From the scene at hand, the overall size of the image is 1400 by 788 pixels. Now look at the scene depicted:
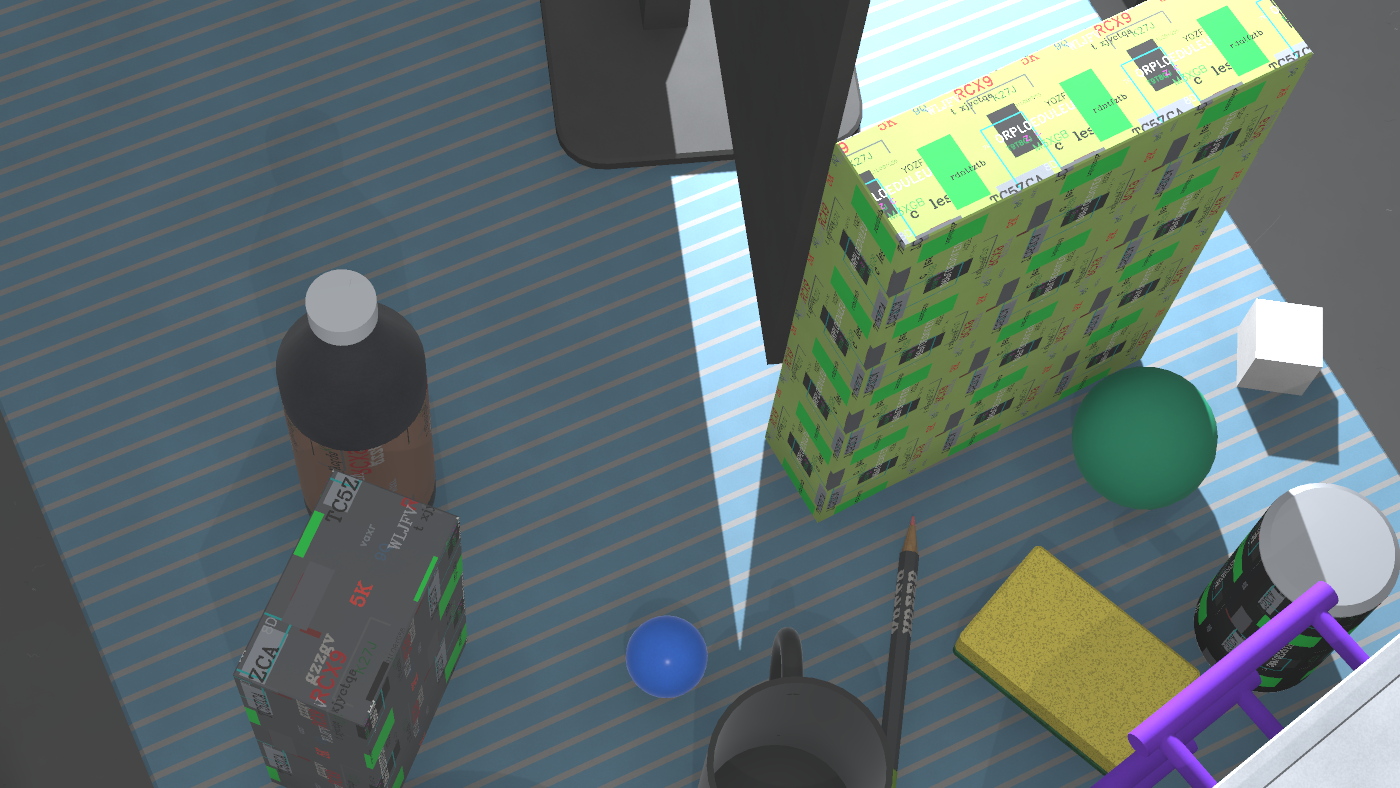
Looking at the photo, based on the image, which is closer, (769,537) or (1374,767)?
(1374,767)

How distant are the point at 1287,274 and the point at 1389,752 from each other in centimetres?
138.3

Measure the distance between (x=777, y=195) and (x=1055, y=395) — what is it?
0.792ft

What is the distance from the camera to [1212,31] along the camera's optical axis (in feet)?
3.144

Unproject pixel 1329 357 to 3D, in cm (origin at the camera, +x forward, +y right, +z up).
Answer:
(209.6, 57.5, 3.3)

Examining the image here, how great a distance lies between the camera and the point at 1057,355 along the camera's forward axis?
1138 mm

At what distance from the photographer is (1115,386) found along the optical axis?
3.761 ft

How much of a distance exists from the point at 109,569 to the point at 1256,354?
593mm

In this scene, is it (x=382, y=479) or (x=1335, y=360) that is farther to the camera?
(x=1335, y=360)

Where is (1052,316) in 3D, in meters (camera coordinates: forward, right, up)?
(1.080, 0.166, 0.036)

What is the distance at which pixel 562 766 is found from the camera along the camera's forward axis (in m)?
1.108

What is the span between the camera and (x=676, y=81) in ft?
4.150

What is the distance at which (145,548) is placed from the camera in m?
1.140

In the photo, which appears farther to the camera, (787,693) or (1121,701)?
(1121,701)

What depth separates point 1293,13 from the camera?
2255mm

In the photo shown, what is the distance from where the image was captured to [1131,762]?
0.957 m

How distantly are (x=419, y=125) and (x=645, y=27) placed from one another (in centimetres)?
13.7
